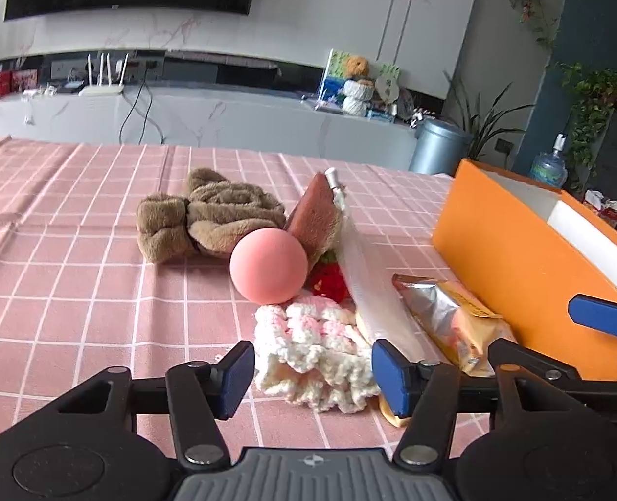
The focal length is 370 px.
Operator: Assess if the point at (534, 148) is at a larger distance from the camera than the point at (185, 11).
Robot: Yes
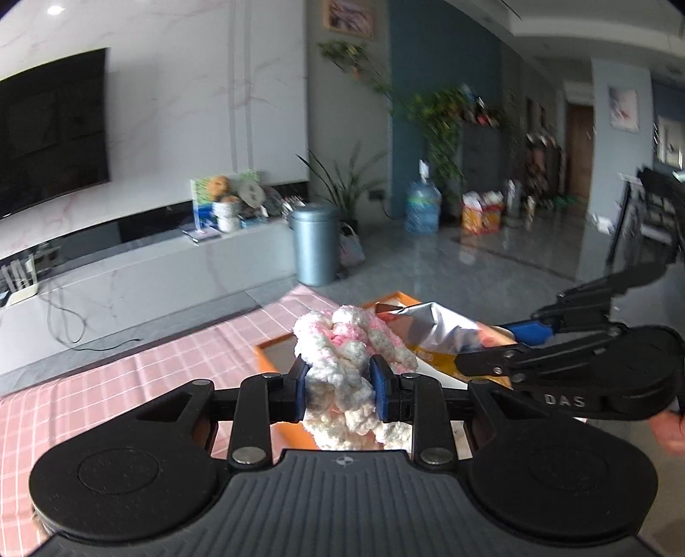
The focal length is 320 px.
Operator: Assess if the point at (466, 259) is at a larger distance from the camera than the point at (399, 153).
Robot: No
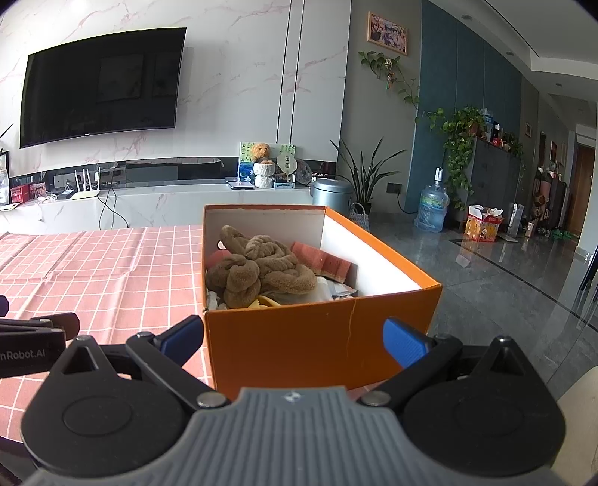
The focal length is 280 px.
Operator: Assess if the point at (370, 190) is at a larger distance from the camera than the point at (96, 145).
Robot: Yes
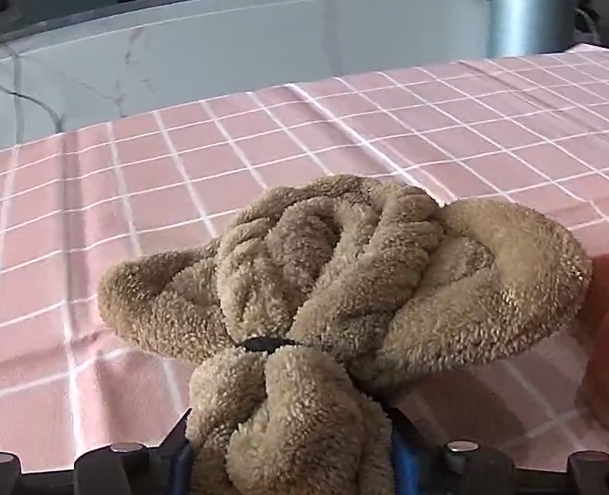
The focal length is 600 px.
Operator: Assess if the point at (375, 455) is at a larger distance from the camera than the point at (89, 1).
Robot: No
